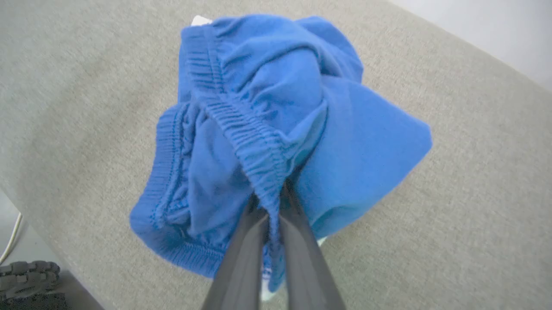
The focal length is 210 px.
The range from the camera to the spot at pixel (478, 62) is 25.5 cm.
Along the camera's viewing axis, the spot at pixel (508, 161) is 18.6 cm out.
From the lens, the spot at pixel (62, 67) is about 19.4 cm away.
